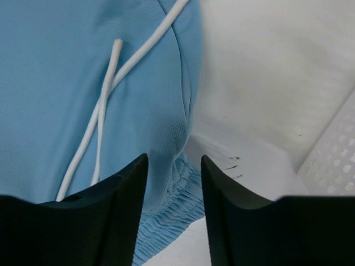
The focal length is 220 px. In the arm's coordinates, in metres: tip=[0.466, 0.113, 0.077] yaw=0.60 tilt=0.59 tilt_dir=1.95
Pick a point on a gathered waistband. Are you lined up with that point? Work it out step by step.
Gathered waistband: pixel (170, 225)
Going straight down, the gripper lands at: (170, 145)
Error right in the picture ≈ -0.002 m
Error up in the picture ≈ -0.079 m
Picture right, in the arm's axes = (cos(yaw), sin(yaw)) = (cos(0.60), sin(0.60)) = (0.825, 0.565)
Picture up, in the arm's axes = (-sin(yaw), cos(yaw)) = (-0.565, 0.825)
Move = error right * picture right + error up * picture up = -0.002 * (0.825, 0.565) + (-0.079) * (-0.565, 0.825) = (0.043, -0.066) m
Target = tip + move = (0.466, 0.113) + (0.043, -0.066) = (0.509, 0.047) m
Length of the move = sqrt(0.043^2 + (-0.066)^2) = 0.079 m
Lined up (within 0.02 m)? 0.079 >= 0.02, so no
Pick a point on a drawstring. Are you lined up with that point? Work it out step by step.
Drawstring: pixel (133, 61)
Going straight down, the gripper lands at: (170, 145)
Error right in the picture ≈ -0.026 m
Error up in the picture ≈ 0.065 m
Picture right, in the arm's axes = (cos(yaw), sin(yaw)) = (cos(0.60), sin(0.60)) = (0.825, 0.565)
Picture up, in the arm's axes = (-sin(yaw), cos(yaw)) = (-0.565, 0.825)
Move = error right * picture right + error up * picture up = -0.026 * (0.825, 0.565) + 0.065 * (-0.565, 0.825) = (-0.058, 0.039) m
Target = tip + move = (0.466, 0.113) + (-0.058, 0.039) = (0.408, 0.152) m
Length of the move = sqrt((-0.058)^2 + 0.039^2) = 0.070 m
Lined up (within 0.02 m)? 0.070 >= 0.02, so no
